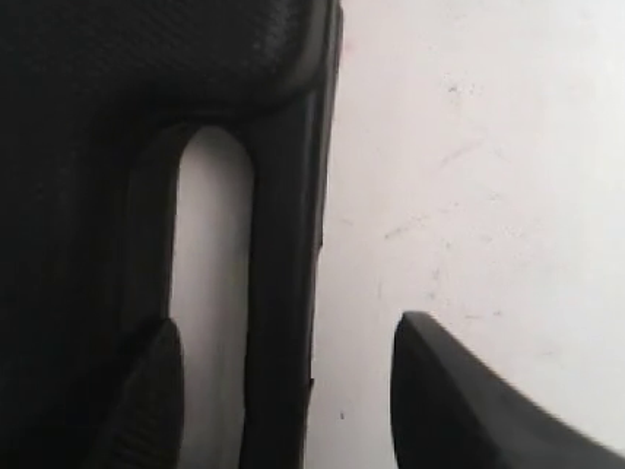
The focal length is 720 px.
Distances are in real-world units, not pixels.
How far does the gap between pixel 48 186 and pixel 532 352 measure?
122 mm

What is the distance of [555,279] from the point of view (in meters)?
0.182

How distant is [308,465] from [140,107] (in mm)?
109

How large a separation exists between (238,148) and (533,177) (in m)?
0.074

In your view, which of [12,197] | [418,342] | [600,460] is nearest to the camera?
[600,460]

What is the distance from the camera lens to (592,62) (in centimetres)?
17.5

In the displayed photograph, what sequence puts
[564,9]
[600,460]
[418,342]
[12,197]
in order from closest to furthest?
[600,460] < [418,342] < [12,197] < [564,9]

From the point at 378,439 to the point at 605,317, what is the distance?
0.064m

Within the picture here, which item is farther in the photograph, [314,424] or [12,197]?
[314,424]

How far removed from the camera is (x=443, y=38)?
178mm

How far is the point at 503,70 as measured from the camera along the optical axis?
0.582ft

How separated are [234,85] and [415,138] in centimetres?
6.4

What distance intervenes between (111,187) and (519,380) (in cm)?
11.2

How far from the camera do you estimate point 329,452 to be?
194 mm

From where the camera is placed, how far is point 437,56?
179mm

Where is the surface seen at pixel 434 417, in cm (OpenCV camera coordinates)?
(1.6, 2.3, 9.5)

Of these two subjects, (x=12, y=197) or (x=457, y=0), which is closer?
(x=12, y=197)

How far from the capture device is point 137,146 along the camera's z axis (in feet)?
0.463

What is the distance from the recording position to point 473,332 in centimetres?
18.6

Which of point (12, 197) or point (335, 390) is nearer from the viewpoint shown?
point (12, 197)

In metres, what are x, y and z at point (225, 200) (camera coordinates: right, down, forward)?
(-0.023, -0.009, 0.189)

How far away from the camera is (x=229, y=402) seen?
0.194m

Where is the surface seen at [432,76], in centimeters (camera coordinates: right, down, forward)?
(3.0, -3.9, 18.0)
